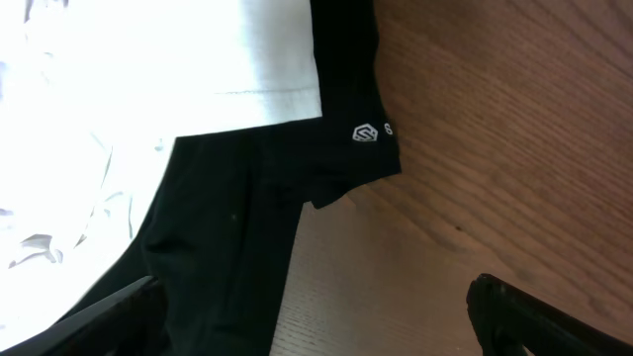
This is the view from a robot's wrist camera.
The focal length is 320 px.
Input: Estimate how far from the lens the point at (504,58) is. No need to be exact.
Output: 0.25 metres or so.
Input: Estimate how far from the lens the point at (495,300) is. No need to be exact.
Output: 0.08 metres or so.
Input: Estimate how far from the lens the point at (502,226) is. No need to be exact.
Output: 0.28 metres or so.
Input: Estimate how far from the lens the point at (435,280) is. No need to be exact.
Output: 0.28 metres or so.
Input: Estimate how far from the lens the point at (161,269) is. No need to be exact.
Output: 0.24 metres or so.
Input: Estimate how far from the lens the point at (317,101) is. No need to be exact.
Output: 0.23 metres or so.
